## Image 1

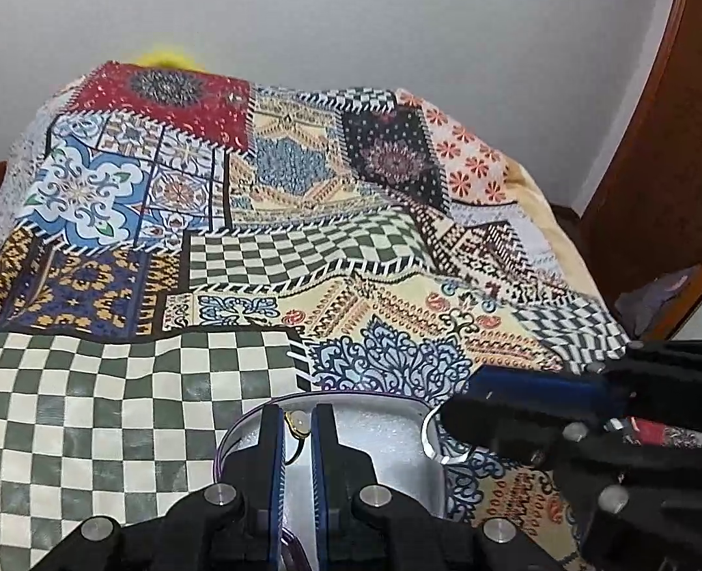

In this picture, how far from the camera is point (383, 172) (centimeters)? 56.9
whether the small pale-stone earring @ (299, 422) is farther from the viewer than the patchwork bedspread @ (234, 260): No
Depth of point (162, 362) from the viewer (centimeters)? 18.3
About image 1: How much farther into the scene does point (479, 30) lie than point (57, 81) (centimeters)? 33.6
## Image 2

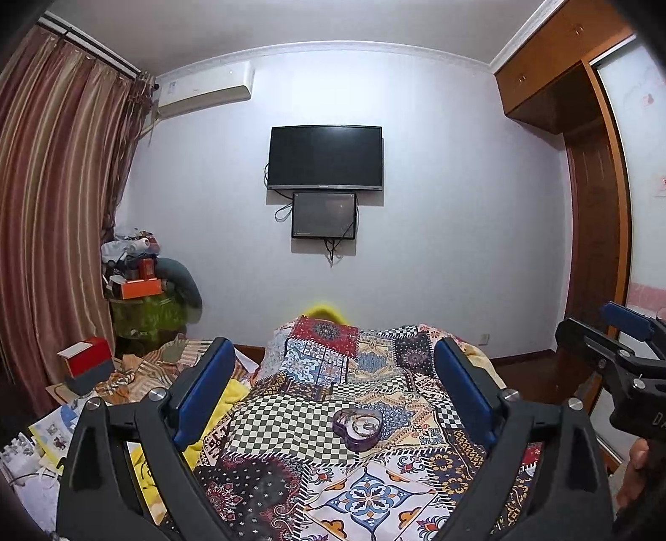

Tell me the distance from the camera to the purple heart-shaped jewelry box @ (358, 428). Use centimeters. 43.4
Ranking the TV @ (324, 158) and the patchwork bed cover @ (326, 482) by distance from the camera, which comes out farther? TV
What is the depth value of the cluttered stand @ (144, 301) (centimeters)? 127.0
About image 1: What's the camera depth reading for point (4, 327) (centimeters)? 16.4
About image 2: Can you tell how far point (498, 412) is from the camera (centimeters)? 6.9
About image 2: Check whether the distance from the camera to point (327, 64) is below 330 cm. Yes
